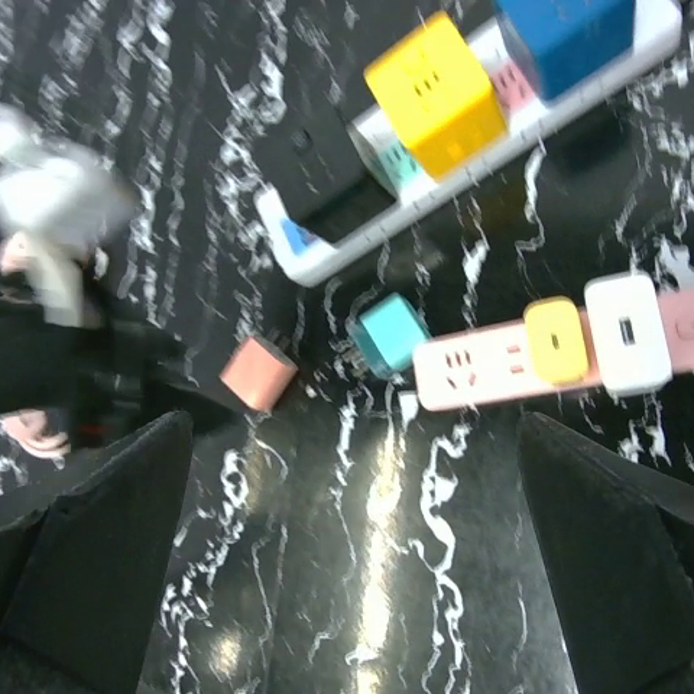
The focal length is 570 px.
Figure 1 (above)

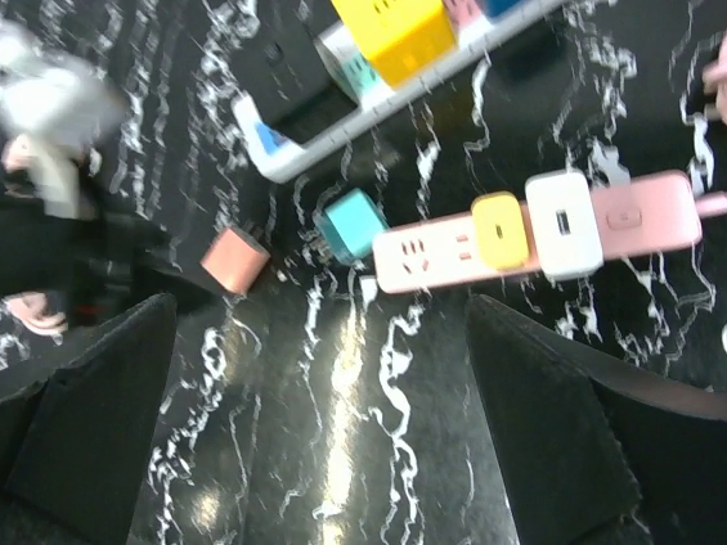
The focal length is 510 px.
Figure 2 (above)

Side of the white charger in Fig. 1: right.
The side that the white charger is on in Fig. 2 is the right.
